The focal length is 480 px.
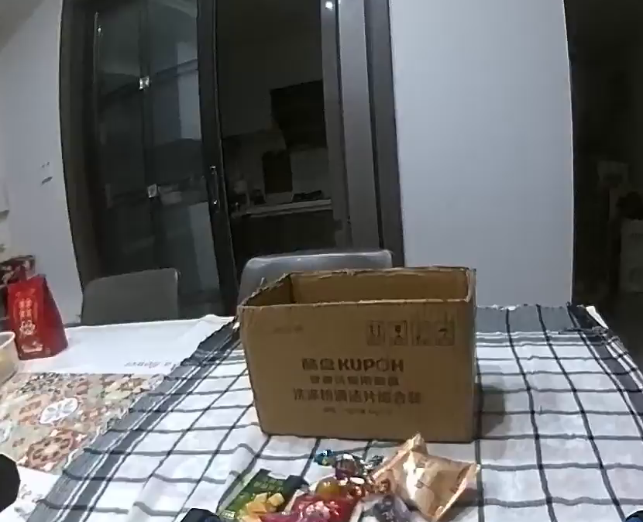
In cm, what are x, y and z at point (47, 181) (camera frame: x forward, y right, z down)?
(213.3, -140.1, -47.3)

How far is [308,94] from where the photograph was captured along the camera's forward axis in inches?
153.16

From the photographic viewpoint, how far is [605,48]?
3.149m

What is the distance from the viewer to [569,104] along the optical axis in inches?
55.36

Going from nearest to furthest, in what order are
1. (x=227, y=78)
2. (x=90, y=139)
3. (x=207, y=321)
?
(x=207, y=321), (x=90, y=139), (x=227, y=78)

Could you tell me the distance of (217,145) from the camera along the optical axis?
1.933 m

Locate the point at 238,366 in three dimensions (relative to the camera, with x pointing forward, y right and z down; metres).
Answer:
(0.744, -0.134, 0.163)

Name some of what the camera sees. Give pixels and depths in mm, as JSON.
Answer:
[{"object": "cardboard box", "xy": [366, 372], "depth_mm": 452}]

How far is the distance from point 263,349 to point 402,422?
160mm

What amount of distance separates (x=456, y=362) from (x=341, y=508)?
170 millimetres

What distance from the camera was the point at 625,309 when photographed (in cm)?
281.4

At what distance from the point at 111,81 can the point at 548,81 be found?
74.07 inches

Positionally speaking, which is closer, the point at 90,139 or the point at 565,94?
the point at 565,94

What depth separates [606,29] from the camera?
299.7 centimetres

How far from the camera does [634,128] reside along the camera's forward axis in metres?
3.117

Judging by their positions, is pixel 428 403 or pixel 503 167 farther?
pixel 503 167

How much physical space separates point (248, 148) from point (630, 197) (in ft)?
10.620

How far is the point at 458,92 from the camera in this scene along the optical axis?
1.519 meters
